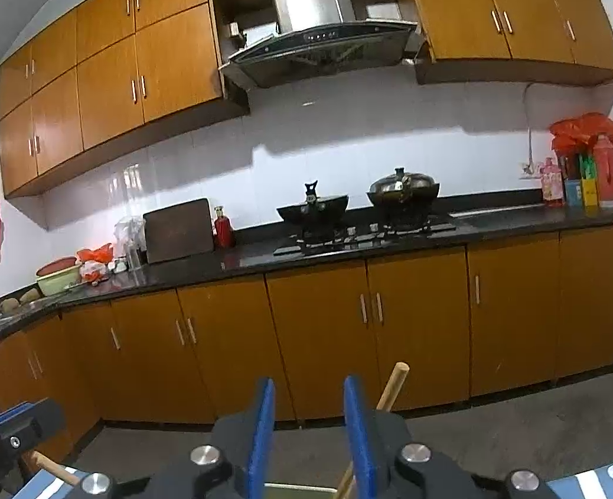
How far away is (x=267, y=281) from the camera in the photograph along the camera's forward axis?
4.460ft

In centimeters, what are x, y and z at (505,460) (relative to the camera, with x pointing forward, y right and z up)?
(98.3, 71.7, -72.4)

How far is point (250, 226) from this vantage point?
1918 millimetres

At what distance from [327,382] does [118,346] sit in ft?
3.241

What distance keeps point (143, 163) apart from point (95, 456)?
1.642 m

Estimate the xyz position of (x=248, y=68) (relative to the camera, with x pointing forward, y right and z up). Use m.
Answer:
(1.477, -0.255, 0.821)

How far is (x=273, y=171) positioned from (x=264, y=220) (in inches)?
10.20

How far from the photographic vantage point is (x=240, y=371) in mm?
1442

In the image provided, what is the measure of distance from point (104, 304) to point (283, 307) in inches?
33.62

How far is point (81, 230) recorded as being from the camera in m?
2.087

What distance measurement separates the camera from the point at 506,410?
4.113 ft

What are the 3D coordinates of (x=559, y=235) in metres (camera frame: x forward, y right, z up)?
(1.180, 0.992, 0.088)

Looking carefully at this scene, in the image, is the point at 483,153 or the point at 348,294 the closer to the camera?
the point at 348,294

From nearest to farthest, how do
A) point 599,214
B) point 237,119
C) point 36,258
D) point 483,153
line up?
point 599,214 < point 483,153 < point 237,119 < point 36,258

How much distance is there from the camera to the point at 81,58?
59.47 inches

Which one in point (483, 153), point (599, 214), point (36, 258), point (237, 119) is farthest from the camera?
point (36, 258)

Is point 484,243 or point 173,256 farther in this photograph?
point 173,256

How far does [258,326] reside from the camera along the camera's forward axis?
139.3cm

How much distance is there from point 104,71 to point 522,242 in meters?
2.078

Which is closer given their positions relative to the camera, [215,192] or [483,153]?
[483,153]

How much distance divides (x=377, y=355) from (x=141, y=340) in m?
1.032

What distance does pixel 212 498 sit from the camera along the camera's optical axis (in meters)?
0.064

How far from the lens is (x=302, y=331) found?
137.4 cm
